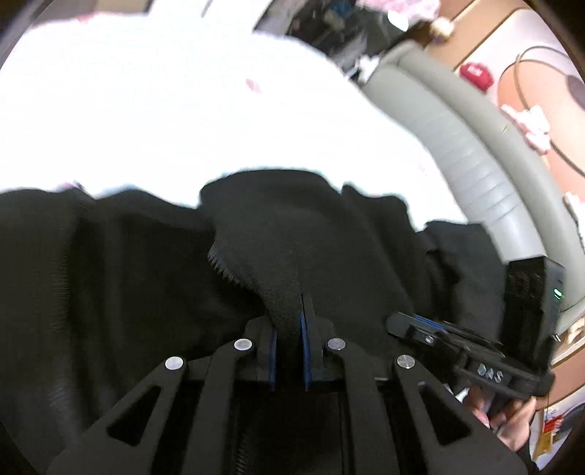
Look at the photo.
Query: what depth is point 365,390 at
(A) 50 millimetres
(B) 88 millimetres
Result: (A) 50 millimetres
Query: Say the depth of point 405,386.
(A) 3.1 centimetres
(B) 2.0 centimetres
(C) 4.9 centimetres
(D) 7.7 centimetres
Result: (C) 4.9 centimetres
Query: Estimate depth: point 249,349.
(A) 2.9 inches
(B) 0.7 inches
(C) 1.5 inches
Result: (A) 2.9 inches
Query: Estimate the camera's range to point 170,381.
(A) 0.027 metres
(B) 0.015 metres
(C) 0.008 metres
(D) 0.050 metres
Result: (D) 0.050 metres
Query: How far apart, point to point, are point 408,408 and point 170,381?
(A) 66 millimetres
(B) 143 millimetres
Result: (A) 66 millimetres
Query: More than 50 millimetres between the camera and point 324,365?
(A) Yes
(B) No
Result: (A) Yes
